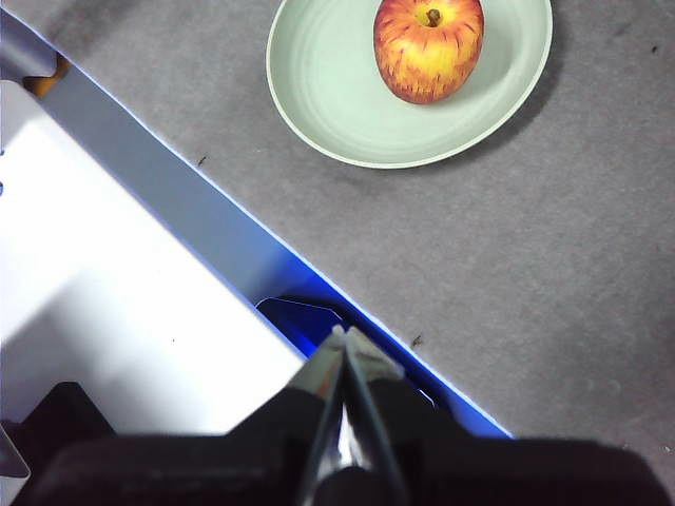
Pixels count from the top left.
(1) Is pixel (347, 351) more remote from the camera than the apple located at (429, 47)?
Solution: no
